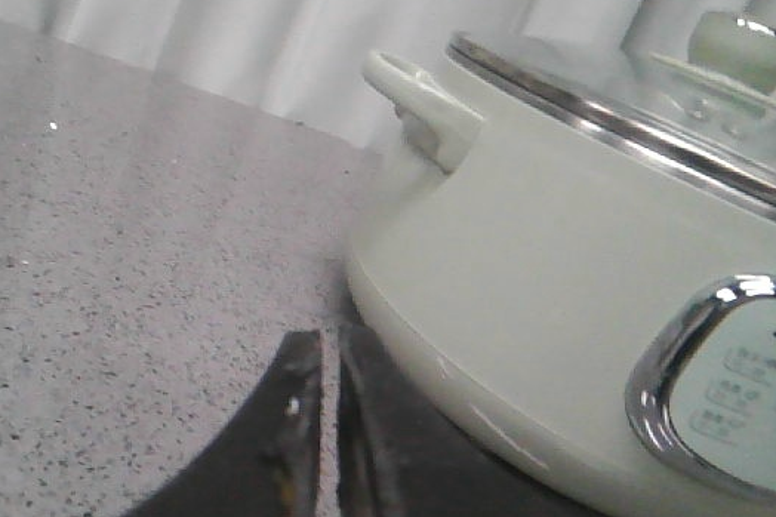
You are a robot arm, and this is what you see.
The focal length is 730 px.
How far forward of the tool tip is the knob at (739, 43), along the tool axis? A rough figure will do.
Answer:
21 cm.
Left or right of the gripper: the knob at (739, 43)?
Answer:
Right.
What is the distance that the fingertips are from the pot at (567, 326)? A rough figure will do.
Answer:
16 cm.
